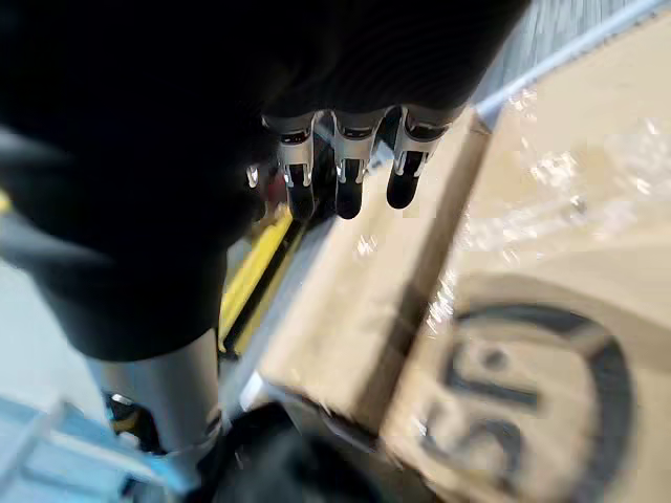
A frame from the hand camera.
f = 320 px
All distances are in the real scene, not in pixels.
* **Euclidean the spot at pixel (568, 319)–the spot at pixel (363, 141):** 107 mm.
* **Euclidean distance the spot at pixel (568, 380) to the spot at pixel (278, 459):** 130 mm.
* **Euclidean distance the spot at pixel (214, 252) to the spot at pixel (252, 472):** 132 mm.
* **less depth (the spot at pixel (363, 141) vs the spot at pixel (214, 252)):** The spot at pixel (214, 252).
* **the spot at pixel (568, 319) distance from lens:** 125 mm.
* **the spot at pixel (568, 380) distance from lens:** 115 mm.
